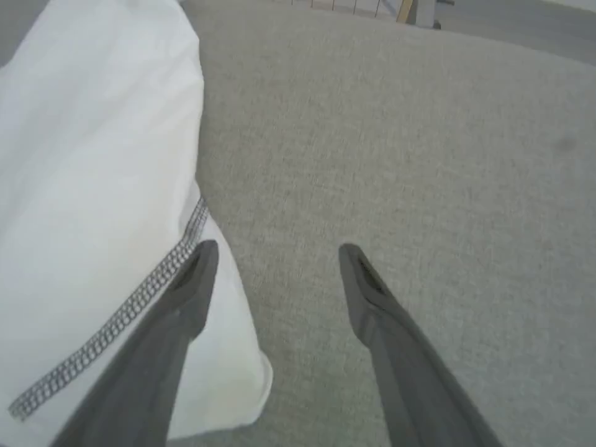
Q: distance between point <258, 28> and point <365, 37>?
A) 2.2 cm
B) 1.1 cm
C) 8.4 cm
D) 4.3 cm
C
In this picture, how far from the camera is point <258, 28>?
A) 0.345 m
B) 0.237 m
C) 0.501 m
B
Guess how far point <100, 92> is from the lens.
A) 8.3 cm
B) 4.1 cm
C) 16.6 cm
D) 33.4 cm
C
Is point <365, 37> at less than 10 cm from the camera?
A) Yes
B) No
B
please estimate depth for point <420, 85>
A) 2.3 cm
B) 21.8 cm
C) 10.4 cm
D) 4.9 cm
B
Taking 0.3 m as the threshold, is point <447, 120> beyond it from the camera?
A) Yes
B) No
B
